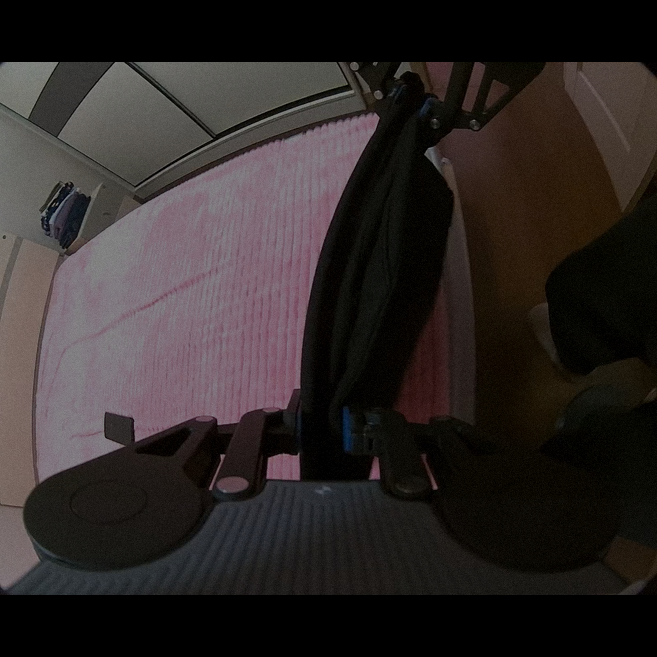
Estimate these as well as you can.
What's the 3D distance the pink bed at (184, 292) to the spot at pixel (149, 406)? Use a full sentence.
A string stretched from the pink bed at (184, 292) to the spot at pixel (149, 406) would measure 27.1cm.
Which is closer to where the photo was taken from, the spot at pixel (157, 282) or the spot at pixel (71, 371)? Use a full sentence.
Between the spot at pixel (157, 282) and the spot at pixel (71, 371), the one that comes first in depth is the spot at pixel (157, 282).
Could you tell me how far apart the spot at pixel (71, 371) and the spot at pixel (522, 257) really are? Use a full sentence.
The 3D distance between the spot at pixel (71, 371) and the spot at pixel (522, 257) comes to 170.7cm.
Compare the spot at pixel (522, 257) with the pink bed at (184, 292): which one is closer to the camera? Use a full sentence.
Between the spot at pixel (522, 257) and the pink bed at (184, 292), the one closer to the camera is the pink bed at (184, 292).
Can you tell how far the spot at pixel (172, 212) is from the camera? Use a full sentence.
The distance from the camera to the spot at pixel (172, 212) is 69.9cm.
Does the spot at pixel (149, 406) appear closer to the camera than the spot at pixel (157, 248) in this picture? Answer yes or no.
Yes.
